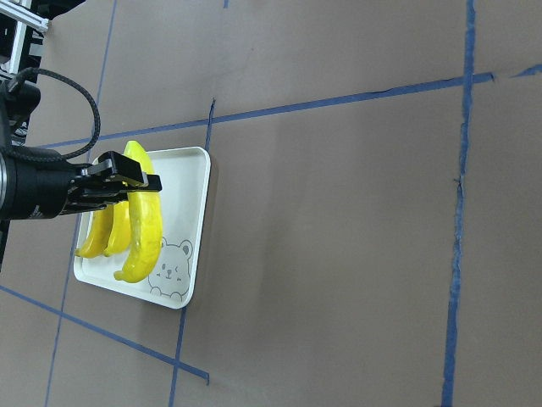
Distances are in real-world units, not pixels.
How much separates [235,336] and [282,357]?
0.08 meters

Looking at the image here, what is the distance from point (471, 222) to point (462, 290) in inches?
2.69

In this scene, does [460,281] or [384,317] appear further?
[384,317]

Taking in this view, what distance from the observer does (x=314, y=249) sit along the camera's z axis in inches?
19.68

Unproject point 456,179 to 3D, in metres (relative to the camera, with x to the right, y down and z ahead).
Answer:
(0.193, -0.024, 0.409)

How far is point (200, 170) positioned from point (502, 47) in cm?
45.0

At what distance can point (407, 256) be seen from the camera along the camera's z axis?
42.7 cm

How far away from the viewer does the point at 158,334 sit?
0.66 meters

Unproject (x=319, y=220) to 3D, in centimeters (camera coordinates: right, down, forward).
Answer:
(6.1, 2.4, 50.2)

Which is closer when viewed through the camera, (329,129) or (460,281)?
(460,281)

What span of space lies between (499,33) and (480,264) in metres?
0.24

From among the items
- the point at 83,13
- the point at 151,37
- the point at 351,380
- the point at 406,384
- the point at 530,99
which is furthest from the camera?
the point at 83,13

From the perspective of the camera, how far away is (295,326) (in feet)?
1.64

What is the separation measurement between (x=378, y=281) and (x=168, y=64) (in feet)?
1.91

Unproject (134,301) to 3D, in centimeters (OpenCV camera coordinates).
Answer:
(-25.0, 18.0, 71.0)

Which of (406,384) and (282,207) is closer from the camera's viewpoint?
(406,384)

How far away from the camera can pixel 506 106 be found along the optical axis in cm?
39.1

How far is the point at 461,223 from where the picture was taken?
15.74 inches

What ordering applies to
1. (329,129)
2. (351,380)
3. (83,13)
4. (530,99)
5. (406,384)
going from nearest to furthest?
(530,99) → (406,384) → (351,380) → (329,129) → (83,13)

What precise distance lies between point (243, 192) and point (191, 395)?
31.5cm

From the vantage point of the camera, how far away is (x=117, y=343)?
721mm

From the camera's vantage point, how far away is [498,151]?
0.39 metres

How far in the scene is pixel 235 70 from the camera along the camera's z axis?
646mm
